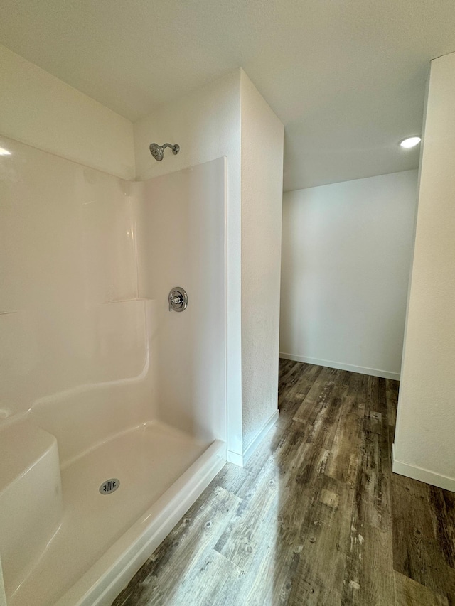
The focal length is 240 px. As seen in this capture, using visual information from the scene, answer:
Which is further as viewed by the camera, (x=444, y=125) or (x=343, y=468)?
(x=343, y=468)

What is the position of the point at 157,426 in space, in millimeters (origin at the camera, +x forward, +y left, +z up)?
(1852, 535, -945)

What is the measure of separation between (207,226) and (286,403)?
5.76 feet

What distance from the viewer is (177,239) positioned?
1604mm

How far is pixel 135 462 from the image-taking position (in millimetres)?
1533

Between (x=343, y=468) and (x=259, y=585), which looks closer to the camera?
(x=259, y=585)

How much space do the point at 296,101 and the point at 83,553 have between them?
2.59 m

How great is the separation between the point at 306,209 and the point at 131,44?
7.92 feet

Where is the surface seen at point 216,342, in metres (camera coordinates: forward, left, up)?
(1.52, 0.07, -0.25)

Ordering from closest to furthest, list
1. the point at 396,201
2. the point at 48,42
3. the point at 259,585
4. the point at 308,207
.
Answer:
1. the point at 259,585
2. the point at 48,42
3. the point at 396,201
4. the point at 308,207

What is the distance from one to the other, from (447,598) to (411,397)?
0.79 m

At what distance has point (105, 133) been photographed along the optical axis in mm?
1613

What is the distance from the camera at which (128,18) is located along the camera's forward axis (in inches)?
40.1

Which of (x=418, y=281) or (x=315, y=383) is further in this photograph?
(x=315, y=383)

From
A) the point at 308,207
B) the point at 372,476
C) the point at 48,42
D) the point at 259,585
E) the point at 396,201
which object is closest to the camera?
the point at 259,585

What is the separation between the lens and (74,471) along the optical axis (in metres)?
1.44

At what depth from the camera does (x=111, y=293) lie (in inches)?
67.0

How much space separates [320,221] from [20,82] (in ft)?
9.24

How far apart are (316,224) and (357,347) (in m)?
1.58

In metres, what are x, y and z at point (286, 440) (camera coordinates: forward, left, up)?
(1.77, -0.43, -1.01)

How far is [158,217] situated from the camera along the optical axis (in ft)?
5.52

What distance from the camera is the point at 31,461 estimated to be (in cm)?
100

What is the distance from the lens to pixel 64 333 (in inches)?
56.9
